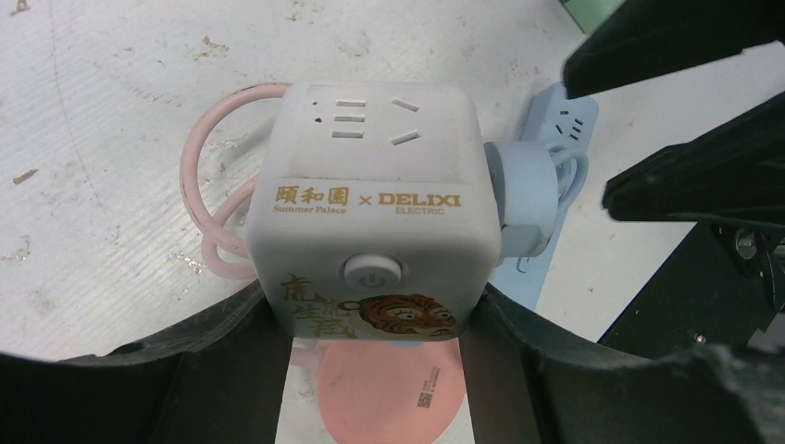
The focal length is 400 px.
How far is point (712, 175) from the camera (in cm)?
10.9
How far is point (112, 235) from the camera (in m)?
0.23
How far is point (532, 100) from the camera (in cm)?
31.8
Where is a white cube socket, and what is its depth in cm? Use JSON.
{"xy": [370, 185], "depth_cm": 8.7}
